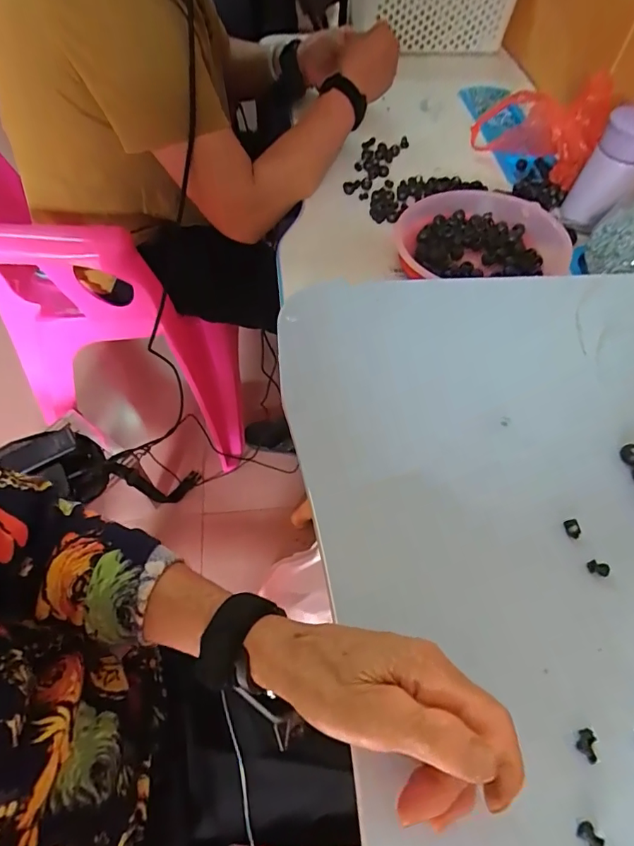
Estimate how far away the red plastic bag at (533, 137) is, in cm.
62.9
